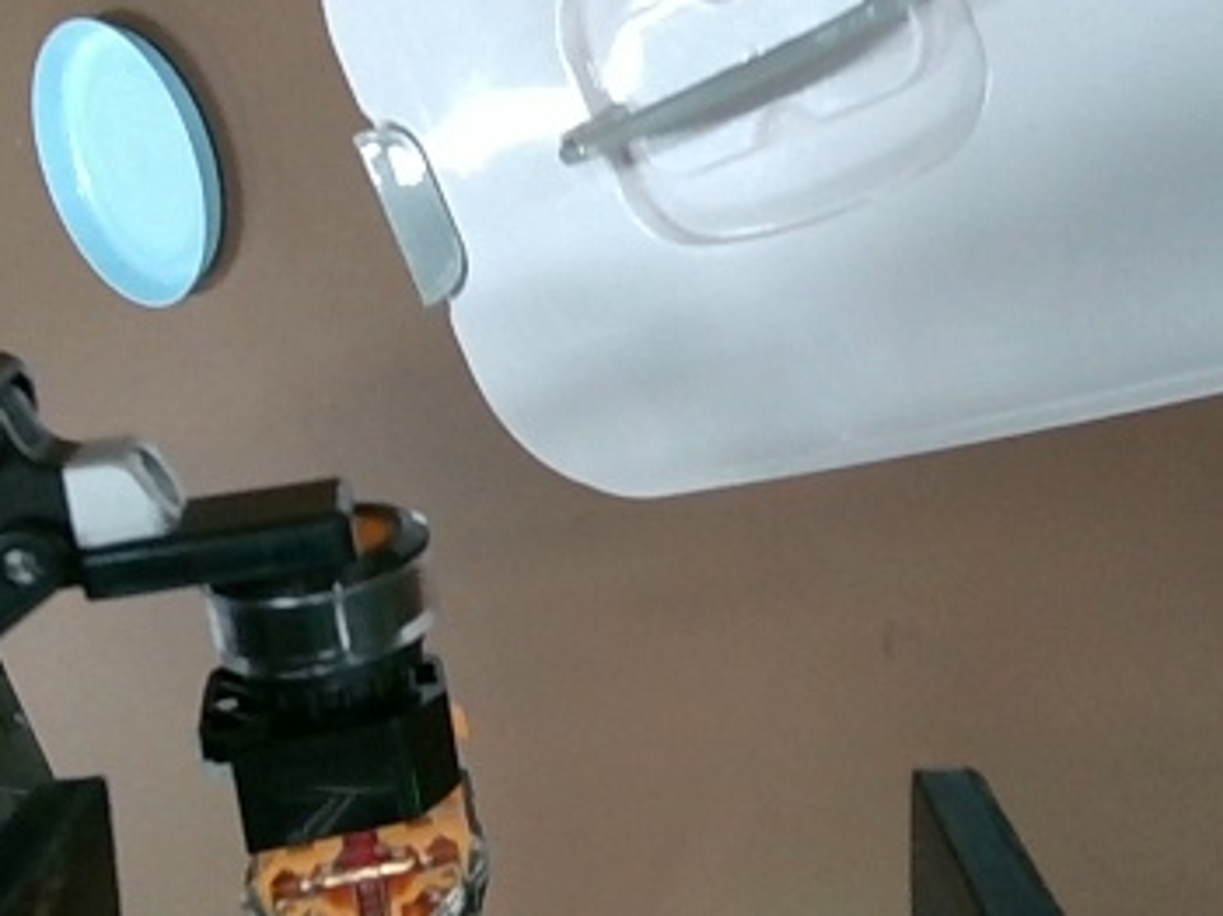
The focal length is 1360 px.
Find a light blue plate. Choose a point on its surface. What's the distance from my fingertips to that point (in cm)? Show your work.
Where the fingertips would meet: pixel (512, 798), depth ≈ 16.4 cm
Light blue plate: pixel (124, 145), depth ≈ 86.0 cm
Ahead = object depth − fingertip depth = 86.0 − 16.4 = 69.6 cm
Right of the fingertips ≈ -29.4 cm
Down from the fingertips ≈ -16.2 cm
Distance = √(ahead² + right² + down²) = √(69.6² + (-29.4)² + (-16.2)²) = 77.3 cm
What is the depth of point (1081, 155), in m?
0.324
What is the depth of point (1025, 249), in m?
0.343
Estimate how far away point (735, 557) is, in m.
0.646
